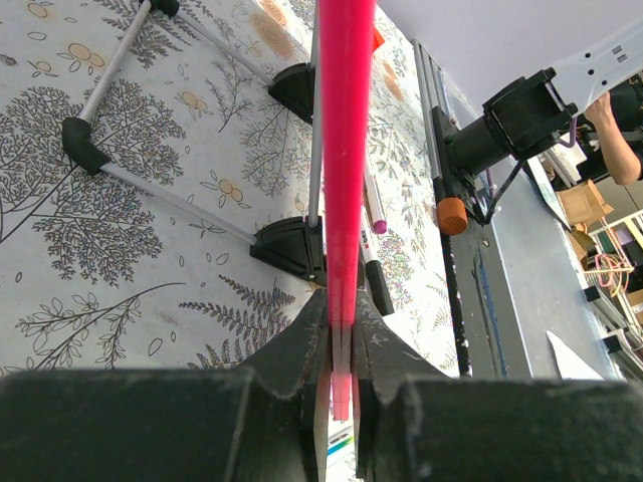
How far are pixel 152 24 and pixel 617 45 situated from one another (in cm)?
45.2

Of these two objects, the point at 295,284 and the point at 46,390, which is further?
the point at 295,284

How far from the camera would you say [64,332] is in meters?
0.16

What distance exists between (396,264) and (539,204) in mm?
691

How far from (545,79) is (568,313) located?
1.257 feet

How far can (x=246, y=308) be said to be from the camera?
0.22 metres

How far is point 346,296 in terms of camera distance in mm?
97

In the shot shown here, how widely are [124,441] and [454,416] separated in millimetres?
25

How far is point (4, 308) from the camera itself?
0.15 m

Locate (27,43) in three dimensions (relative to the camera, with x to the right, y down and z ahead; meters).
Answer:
(-0.133, -0.089, 0.203)

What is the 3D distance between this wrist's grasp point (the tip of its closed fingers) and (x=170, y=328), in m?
0.08

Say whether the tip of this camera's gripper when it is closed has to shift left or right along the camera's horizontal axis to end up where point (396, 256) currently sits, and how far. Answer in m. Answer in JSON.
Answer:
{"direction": "right", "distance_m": 0.056}

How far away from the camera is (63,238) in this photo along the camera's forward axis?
17.3 cm

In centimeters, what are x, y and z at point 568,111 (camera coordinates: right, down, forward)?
(27.6, -14.4, 46.5)

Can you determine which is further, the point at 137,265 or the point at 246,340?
the point at 246,340

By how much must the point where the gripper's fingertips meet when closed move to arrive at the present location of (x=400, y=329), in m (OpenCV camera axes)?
(0.051, 0.044, 0.160)

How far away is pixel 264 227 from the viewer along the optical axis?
24.6 centimetres

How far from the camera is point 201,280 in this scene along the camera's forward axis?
0.686ft

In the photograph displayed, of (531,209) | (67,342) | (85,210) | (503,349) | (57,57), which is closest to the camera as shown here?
(67,342)

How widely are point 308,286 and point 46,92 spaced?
16.1cm

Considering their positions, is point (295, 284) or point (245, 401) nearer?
point (245, 401)

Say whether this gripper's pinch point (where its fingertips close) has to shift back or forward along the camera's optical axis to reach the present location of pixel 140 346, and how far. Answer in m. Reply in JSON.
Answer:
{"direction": "forward", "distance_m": 0.025}

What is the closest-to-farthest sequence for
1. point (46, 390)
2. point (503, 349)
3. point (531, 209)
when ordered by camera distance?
point (46, 390)
point (503, 349)
point (531, 209)

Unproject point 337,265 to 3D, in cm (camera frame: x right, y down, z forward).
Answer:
(0.3, 0.5, 8.5)

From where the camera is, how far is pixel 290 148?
12.51 inches

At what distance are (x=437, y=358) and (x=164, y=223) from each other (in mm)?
224

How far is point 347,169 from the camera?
0.213 ft
